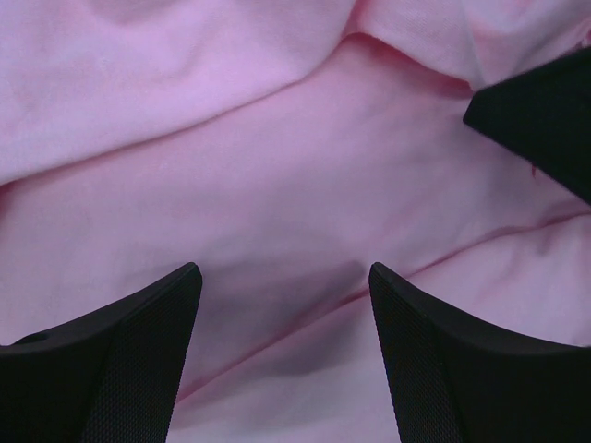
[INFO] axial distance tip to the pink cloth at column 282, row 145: 4 cm
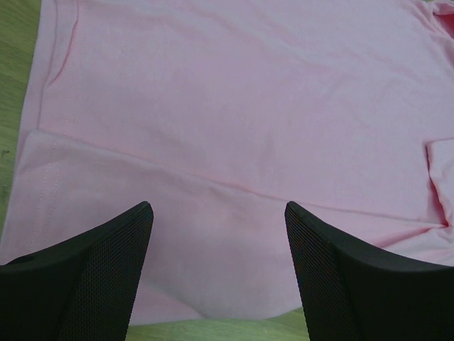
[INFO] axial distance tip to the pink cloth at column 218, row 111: 11 cm
